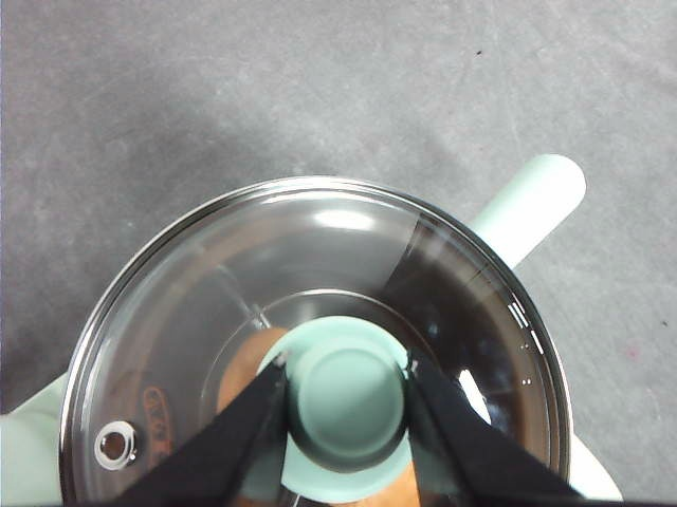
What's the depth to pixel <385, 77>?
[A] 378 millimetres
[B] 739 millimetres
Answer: A
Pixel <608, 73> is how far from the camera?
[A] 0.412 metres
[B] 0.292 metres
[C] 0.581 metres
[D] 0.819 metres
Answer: A
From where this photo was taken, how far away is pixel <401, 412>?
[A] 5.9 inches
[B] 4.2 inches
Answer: B
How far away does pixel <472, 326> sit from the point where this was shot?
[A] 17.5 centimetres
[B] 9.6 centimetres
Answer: A
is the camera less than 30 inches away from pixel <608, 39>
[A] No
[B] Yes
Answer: B
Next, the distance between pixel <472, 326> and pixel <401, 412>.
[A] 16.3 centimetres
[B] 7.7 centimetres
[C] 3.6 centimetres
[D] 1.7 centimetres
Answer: B
